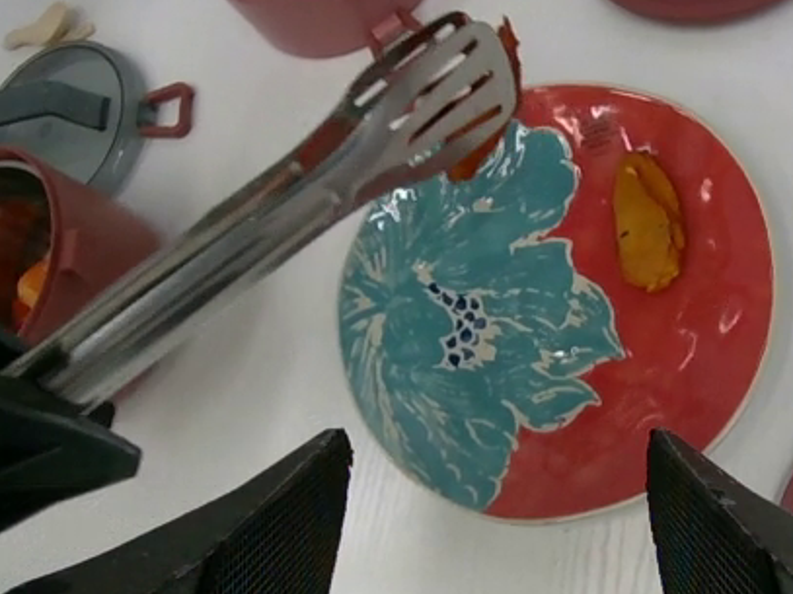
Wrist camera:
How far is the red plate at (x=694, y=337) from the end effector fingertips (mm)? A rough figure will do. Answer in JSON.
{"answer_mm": 209}
